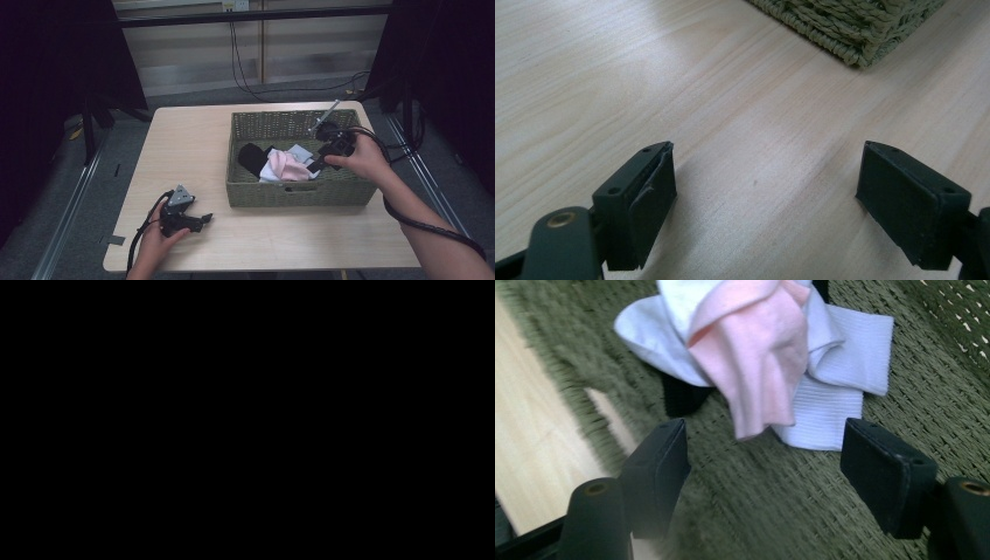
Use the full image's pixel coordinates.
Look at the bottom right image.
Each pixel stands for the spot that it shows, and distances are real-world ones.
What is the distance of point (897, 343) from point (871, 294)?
0.161 ft

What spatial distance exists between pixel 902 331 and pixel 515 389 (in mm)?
358

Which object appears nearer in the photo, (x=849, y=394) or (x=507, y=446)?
(x=849, y=394)

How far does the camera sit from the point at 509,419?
237 mm

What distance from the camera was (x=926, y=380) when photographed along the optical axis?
0.699ft

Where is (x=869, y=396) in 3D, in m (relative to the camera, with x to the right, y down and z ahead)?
(0.110, -0.021, 0.215)

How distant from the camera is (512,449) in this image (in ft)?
0.769

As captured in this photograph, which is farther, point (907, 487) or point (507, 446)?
point (507, 446)

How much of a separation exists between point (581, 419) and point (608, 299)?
0.181 metres

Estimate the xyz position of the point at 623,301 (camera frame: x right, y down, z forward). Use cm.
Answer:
(-11.0, -11.2, 23.5)

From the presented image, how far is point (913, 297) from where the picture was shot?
0.219 m

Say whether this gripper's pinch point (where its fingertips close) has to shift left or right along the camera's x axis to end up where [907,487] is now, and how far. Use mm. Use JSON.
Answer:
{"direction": "right", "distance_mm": 35}

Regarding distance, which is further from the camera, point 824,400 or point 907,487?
point 824,400

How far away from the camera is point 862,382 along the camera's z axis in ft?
0.656

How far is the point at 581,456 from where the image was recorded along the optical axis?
23.0 cm

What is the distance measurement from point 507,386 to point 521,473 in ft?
0.274

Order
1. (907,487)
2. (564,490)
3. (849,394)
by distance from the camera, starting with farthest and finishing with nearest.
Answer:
(564,490) > (849,394) > (907,487)

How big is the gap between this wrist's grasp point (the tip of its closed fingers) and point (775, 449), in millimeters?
106

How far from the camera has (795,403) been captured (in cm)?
20.6

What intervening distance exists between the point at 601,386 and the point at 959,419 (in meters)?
0.272

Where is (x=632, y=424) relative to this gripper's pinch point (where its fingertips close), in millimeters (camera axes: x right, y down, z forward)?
(-76, -6, 43)

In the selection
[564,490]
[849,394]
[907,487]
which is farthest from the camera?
[564,490]

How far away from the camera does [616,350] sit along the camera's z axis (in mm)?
230

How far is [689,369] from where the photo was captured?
0.204 meters

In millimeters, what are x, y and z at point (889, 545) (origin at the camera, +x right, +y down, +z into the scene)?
(119, 101, 203)

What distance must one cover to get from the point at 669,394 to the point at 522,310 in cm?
10.8

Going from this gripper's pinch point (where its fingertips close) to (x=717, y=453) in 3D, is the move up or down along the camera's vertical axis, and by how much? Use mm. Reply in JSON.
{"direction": "down", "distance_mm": 20}
